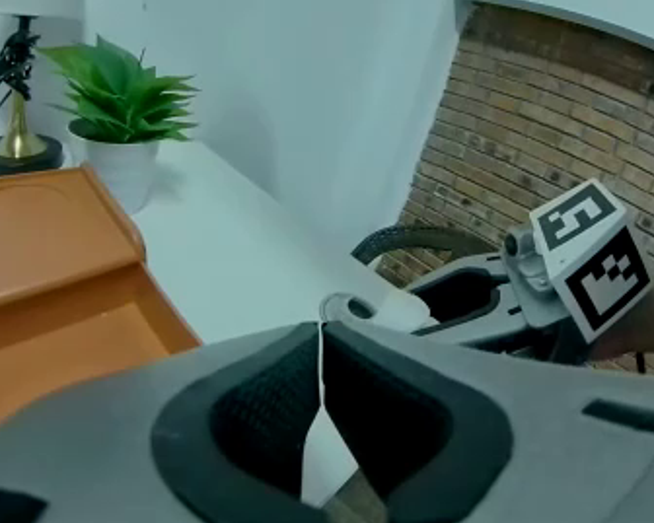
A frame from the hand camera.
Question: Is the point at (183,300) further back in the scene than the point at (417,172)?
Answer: no

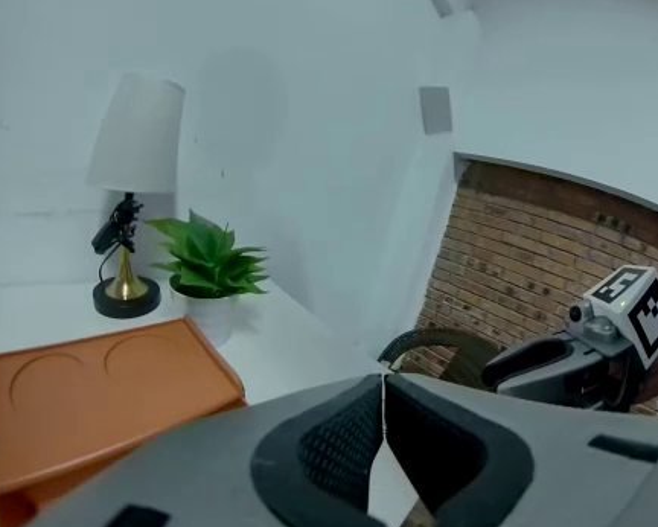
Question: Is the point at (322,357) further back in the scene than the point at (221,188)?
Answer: no

